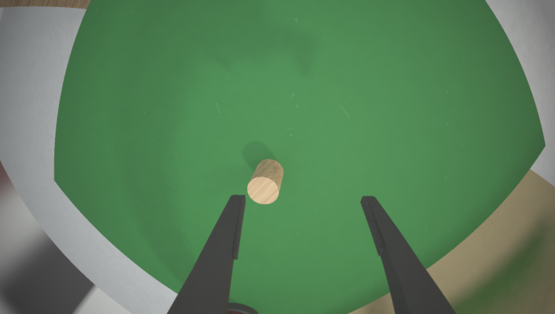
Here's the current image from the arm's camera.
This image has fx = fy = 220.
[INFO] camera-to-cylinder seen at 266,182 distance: 9.1 inches
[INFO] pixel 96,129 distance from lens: 11.6 inches
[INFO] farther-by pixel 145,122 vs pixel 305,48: 2.3 inches
